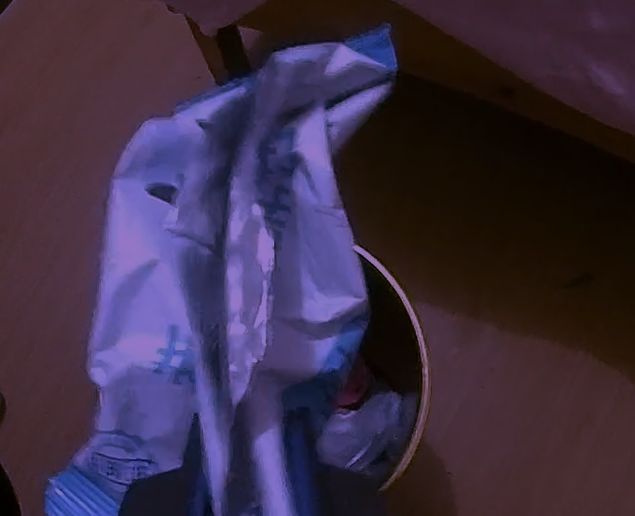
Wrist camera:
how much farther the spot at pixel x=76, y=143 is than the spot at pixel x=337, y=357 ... 26.5 in.
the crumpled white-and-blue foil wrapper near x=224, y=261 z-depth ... 4.7 in.
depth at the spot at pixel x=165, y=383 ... 4.7 in.
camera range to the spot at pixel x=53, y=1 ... 36.7 in.
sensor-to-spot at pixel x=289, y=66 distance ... 5.0 in.
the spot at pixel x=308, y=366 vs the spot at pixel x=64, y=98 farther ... The spot at pixel x=64, y=98.
